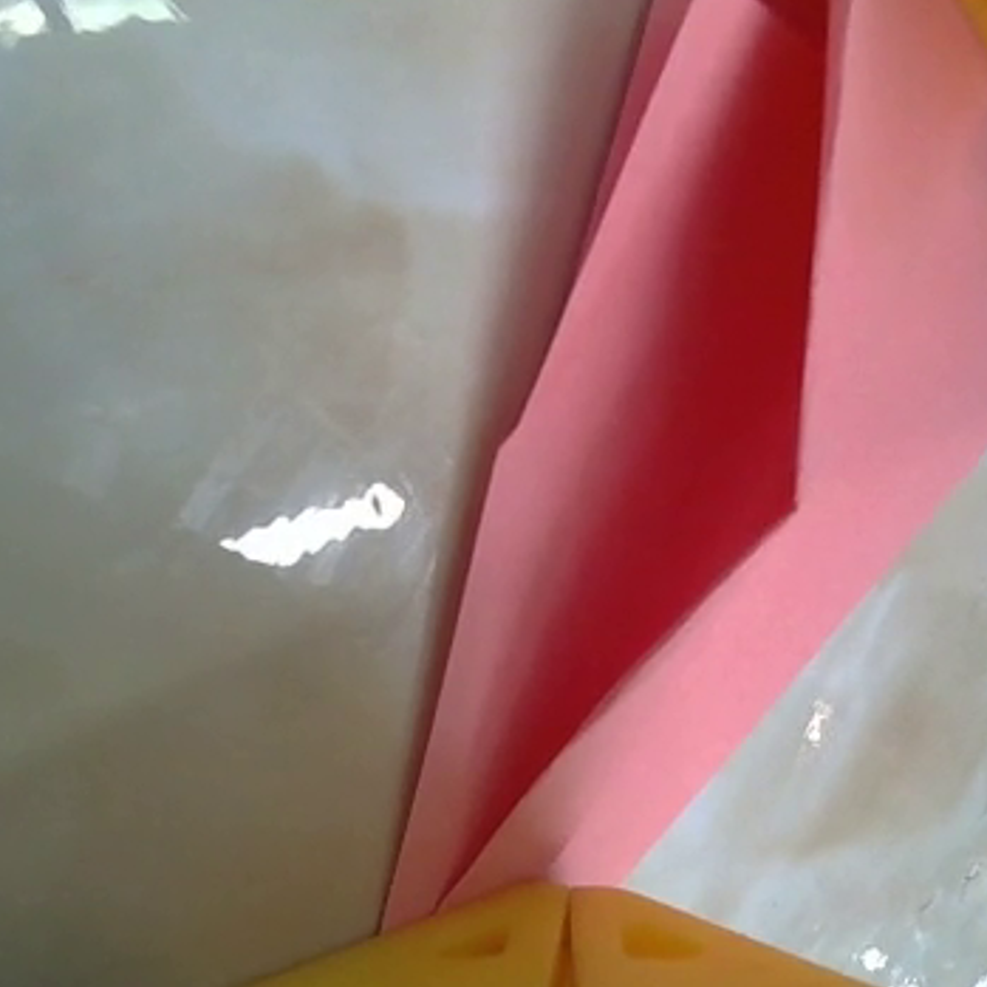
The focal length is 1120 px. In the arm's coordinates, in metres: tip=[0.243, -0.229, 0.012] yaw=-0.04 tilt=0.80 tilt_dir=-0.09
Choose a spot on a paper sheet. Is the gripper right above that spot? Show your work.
Paper sheet: pixel (714, 496)
Spot straight below the gripper: (546, 926)
Gap right in the picture ≈ 0.019 m
Gap up in the picture ≈ 0.035 m
Picture right, in the arm's axes = (cos(yaw), sin(yaw)) = (cos(-0.04), sin(-0.04)) = (0.999, -0.040)
Picture up, in the arm's axes = (-sin(yaw), cos(yaw)) = (0.040, 0.999)
Move = gap right × picture right + gap up × picture up = 0.019 × (0.999, -0.040) + 0.035 × (0.040, 0.999) = (0.020, 0.034) m
Goal = tip + move = (0.243, -0.229) + (0.020, 0.034) = (0.263, -0.195) m
Distance to move = √(0.020² + 0.034²) = 0.039 m
Lined up (within 0.02 m)? 0.039 ≥ 0.02, so no
